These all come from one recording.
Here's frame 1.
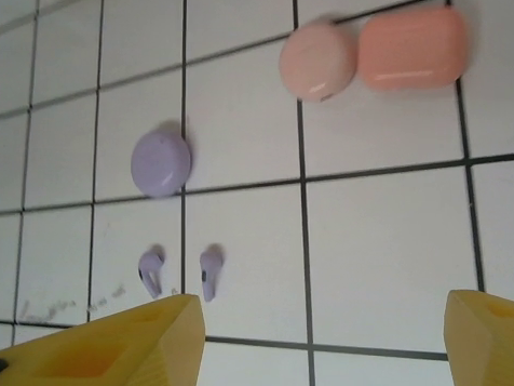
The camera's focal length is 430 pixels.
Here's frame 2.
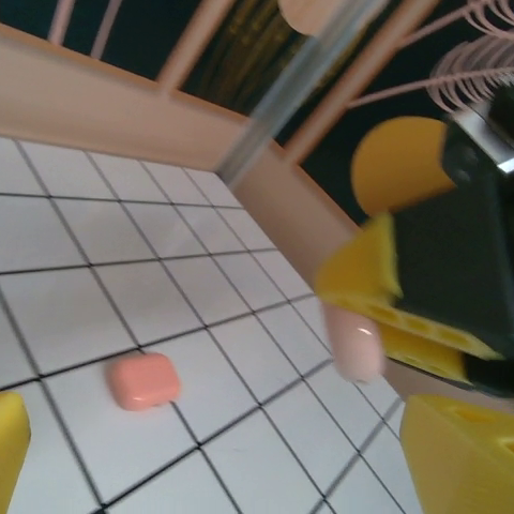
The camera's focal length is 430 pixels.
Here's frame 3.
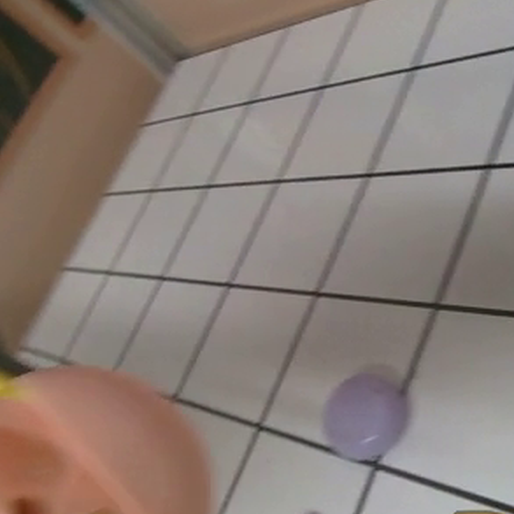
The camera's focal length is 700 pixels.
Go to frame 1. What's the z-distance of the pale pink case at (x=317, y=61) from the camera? Roughly 25.6 cm from the viewpoint.
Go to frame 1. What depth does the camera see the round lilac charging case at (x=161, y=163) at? The depth is 30.2 cm.
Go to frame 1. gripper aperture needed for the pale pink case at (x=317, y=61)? I'd say 4.9 cm.
